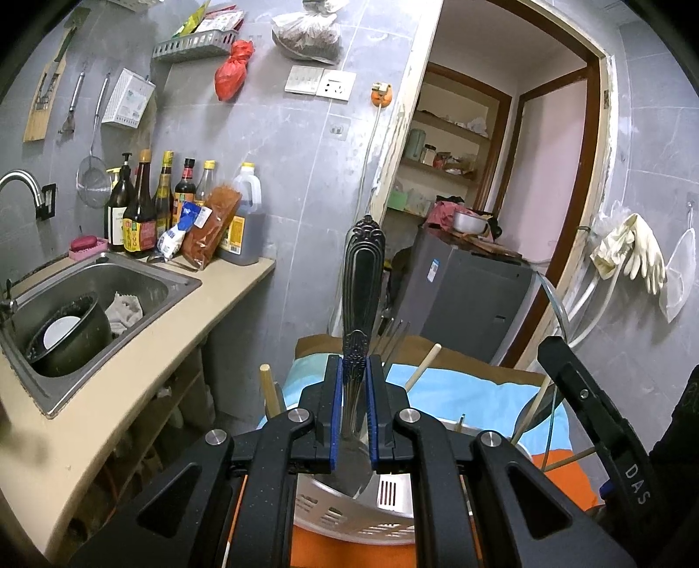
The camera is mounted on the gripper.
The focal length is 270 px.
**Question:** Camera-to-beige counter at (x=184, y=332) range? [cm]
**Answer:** About 35.3 centimeters

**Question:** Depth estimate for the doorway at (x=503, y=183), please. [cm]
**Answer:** About 153.0 centimeters

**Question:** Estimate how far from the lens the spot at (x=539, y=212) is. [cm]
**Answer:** About 111.5 centimeters

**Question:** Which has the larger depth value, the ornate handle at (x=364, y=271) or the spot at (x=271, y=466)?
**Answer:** The ornate handle at (x=364, y=271)

